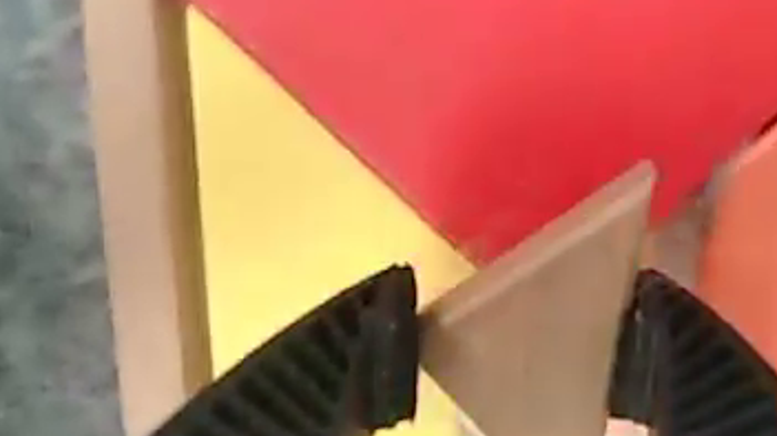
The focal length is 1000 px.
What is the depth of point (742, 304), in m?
0.142
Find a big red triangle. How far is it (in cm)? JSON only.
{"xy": [499, 89], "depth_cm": 13.9}
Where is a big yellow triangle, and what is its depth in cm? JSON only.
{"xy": [302, 222], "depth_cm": 15.0}
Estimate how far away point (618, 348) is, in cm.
12.7
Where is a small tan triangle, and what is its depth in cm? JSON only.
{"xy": [519, 344], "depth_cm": 12.5}
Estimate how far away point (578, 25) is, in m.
0.136
